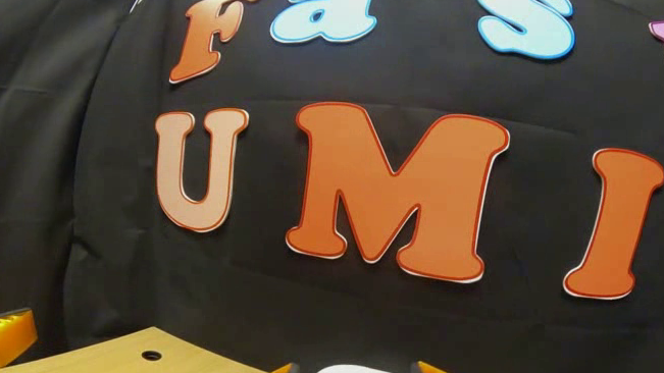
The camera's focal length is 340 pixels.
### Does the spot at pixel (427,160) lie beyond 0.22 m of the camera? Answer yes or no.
yes

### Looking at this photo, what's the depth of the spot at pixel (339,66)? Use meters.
0.574 m, roughly.

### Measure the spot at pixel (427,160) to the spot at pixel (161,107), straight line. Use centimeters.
About 69.2 cm apart.

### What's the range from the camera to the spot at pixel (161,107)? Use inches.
Somewhere near 30.3 in.

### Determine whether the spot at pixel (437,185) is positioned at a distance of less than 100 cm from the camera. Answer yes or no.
yes

